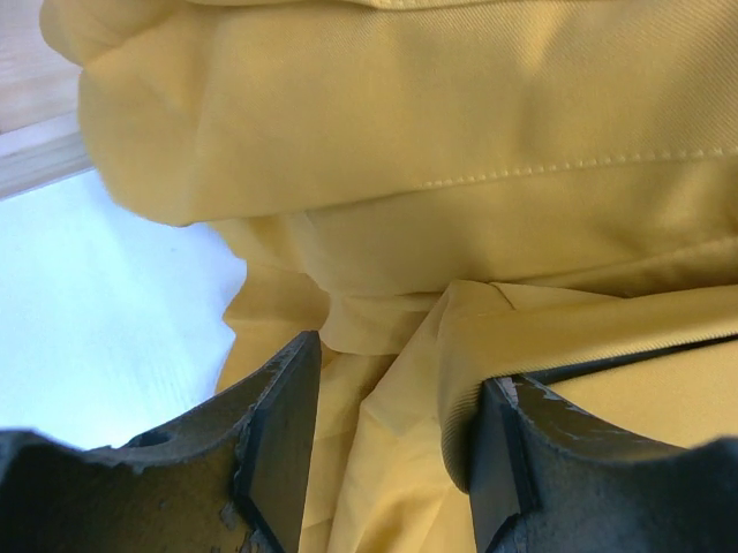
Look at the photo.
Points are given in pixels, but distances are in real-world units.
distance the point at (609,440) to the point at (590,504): 2 cm
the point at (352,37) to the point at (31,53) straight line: 35 cm
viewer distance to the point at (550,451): 6 cm
